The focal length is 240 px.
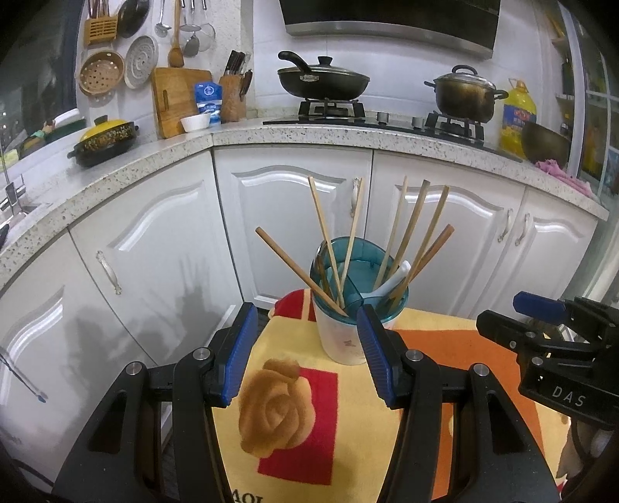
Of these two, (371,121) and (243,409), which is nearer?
(243,409)

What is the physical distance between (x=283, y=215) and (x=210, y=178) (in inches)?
9.84

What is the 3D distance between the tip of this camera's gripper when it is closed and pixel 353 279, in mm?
207

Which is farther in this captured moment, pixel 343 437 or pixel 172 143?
pixel 172 143

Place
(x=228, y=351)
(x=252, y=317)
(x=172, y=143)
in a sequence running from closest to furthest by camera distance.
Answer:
(x=228, y=351) → (x=252, y=317) → (x=172, y=143)

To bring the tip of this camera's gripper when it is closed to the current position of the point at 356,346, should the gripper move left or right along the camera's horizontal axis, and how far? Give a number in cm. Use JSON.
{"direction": "right", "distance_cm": 6.0}

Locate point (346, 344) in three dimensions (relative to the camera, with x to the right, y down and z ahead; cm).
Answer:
(4.8, 11.0, 27.0)

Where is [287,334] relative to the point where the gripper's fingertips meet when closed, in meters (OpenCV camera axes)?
(-0.030, 0.094, 0.231)

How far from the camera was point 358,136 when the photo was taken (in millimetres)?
479

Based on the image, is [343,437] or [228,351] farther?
[343,437]

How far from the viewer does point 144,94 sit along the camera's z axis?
58.7cm

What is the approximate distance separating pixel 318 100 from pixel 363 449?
90.2cm

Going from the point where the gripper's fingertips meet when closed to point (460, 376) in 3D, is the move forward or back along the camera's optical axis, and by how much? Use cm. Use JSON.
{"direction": "back", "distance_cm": 6.3}

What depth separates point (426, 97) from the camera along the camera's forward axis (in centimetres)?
79.5

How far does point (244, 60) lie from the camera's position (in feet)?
2.370

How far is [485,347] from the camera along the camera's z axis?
0.299m

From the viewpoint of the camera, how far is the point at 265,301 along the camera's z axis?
36.84 inches

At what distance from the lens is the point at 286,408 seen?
259 millimetres

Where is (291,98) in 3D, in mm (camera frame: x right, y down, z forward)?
(-68, -737, 964)

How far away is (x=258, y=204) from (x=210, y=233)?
0.177m

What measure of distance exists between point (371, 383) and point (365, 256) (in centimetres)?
17.9

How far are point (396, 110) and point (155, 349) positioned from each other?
1252mm

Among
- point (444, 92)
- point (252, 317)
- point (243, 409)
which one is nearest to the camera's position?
point (252, 317)

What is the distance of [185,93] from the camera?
26.53 inches

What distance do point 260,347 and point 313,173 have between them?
435 millimetres

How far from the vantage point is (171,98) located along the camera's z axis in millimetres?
618

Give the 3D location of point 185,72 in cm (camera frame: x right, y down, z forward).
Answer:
(-46.8, -70.5, 63.8)
